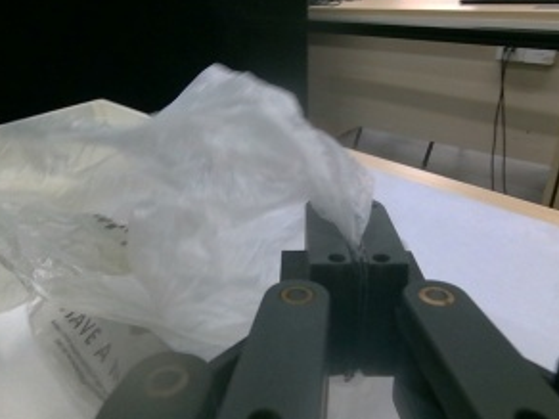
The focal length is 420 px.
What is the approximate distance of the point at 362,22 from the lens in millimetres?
1273

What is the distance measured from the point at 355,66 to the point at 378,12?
401 mm

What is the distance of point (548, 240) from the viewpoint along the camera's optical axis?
39.0 cm

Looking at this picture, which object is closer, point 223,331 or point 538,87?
point 223,331

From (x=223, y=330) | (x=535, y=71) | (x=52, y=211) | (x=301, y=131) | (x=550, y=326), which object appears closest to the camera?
(x=301, y=131)

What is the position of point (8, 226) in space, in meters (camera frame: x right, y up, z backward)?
(-0.138, -0.009, -0.220)

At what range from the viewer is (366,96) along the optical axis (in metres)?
1.763

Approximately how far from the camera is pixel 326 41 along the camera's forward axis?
5.774 ft

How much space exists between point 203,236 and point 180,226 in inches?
0.44

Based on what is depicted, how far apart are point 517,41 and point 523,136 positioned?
1.761 feet

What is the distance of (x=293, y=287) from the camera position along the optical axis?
2.89 inches

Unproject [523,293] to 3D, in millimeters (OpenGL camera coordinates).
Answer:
(204, -70, -335)

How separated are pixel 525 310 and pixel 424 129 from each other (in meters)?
1.446

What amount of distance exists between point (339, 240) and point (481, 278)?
31.5cm

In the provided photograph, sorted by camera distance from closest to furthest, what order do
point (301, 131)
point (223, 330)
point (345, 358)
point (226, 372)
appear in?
point (226, 372), point (345, 358), point (301, 131), point (223, 330)

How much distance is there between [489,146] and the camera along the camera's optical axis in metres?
1.492

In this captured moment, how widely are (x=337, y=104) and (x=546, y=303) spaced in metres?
1.660

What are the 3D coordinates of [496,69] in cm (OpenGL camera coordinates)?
(73.0, 46.9, -134.2)

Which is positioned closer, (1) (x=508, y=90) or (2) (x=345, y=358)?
(2) (x=345, y=358)

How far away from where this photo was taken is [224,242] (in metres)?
0.177

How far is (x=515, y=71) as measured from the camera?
1.308 m

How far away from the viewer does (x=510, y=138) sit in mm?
1430

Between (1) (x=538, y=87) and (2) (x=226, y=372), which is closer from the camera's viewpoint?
(2) (x=226, y=372)
